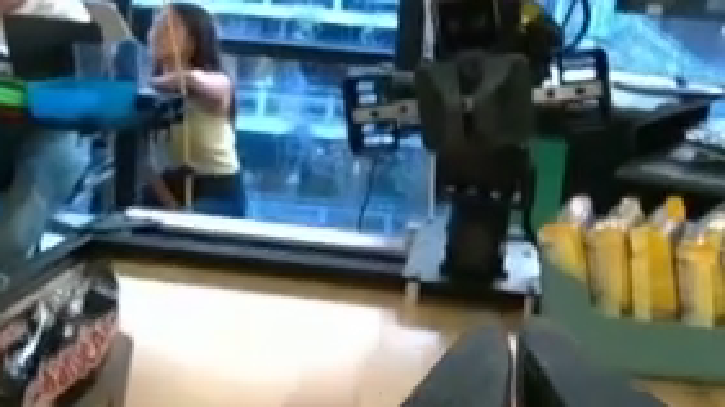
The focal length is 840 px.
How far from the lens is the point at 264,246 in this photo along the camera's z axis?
82.5cm

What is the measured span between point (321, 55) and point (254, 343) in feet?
9.223

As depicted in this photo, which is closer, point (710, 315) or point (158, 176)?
point (710, 315)

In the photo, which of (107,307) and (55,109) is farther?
(55,109)

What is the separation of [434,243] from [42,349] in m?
0.514

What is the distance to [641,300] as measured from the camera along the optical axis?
2.003ft

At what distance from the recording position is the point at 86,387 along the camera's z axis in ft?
1.231

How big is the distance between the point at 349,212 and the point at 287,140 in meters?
0.385

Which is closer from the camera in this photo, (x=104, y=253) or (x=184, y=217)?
(x=104, y=253)

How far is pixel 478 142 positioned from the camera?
1.819 feet

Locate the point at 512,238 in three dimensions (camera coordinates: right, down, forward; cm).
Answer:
(15.0, 3.5, 82.4)

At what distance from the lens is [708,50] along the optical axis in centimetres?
324.7

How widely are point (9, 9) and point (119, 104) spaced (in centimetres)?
75.6

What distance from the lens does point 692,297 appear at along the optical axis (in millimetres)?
608

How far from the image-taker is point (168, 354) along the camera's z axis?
609mm

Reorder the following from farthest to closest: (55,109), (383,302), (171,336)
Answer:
(55,109), (383,302), (171,336)

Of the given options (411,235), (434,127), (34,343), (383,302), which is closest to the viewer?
(34,343)

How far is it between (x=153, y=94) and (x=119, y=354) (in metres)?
1.816

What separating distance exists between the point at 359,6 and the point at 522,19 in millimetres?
2799

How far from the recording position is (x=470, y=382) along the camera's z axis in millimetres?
84

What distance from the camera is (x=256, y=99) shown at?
3.404 meters

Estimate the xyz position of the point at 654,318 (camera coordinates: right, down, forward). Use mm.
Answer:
(219, 86, 610)

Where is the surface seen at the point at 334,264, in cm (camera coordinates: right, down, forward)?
(-2.5, 5.7, 78.7)
